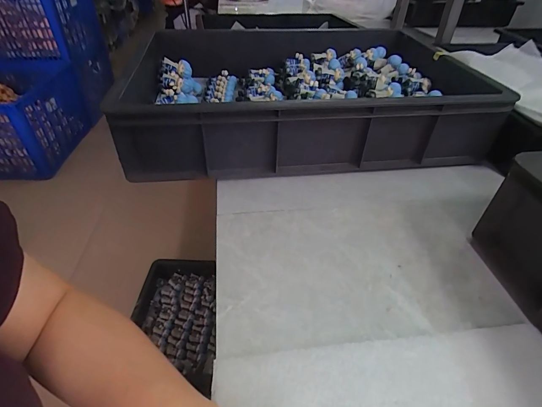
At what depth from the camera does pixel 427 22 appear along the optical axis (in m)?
1.67

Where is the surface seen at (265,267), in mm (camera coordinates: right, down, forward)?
(-7, 74, 370)

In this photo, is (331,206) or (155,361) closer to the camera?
(155,361)

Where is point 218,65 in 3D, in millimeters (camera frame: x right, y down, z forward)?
(-135, -358, 828)

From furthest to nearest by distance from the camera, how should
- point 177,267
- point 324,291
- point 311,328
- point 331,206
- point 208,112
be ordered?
point 177,267, point 331,206, point 208,112, point 324,291, point 311,328

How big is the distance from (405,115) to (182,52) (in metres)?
0.68

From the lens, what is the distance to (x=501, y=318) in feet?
1.06

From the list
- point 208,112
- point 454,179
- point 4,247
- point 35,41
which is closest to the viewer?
point 4,247

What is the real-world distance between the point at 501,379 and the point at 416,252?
0.489ft

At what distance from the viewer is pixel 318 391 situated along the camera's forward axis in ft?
0.88

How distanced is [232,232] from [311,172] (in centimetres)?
17.0

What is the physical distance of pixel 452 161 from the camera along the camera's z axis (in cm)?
55.0

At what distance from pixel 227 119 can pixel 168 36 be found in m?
0.63

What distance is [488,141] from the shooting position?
52.6 centimetres

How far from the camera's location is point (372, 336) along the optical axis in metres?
0.30

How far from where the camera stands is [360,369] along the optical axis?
0.913 feet

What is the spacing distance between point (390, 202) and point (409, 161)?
0.10 m

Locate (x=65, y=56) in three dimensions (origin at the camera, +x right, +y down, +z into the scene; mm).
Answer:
(-1369, -978, 2126)

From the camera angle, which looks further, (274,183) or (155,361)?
(274,183)

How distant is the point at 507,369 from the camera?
0.935 feet

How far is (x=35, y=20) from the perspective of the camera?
201.6 cm

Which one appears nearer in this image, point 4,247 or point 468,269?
point 4,247

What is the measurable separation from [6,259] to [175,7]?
2.05 m
